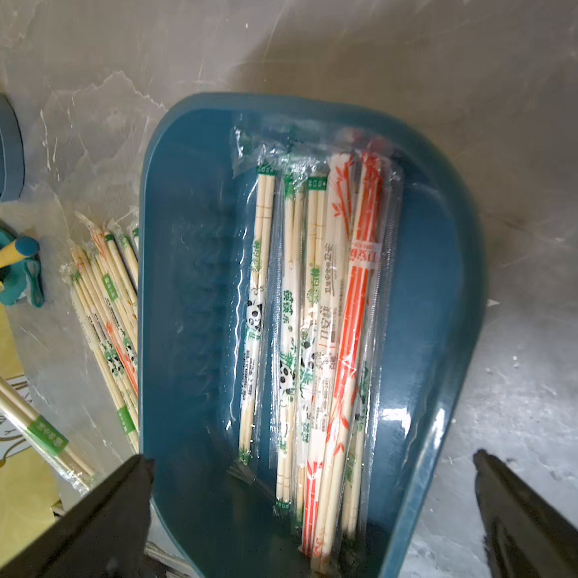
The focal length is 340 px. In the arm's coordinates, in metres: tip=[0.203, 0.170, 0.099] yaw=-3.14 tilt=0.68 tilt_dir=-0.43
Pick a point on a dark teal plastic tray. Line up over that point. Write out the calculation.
Dark teal plastic tray: pixel (217, 519)
Going straight down, the gripper lands at: (411, 358)
Offset right in the picture ≈ -0.103 m
Offset up in the picture ≈ -0.116 m
Picture right, in the arm's axes = (cos(yaw), sin(yaw)) = (cos(-3.14), sin(-3.14)) = (-1.000, -0.002)
Picture up, in the arm's axes = (-sin(yaw), cos(yaw)) = (0.002, -1.000)
Move = offset right × picture right + offset up × picture up = -0.103 × (-1.000, -0.002) + (-0.116) × (0.002, -1.000) = (0.103, 0.116) m
Target = tip + move = (0.203, 0.170) + (0.103, 0.116) = (0.306, 0.286) m
Length of the move = √(0.103² + 0.116²) = 0.155 m
Lined up before moving (within 0.02 m)? 0.155 ≥ 0.02, so no
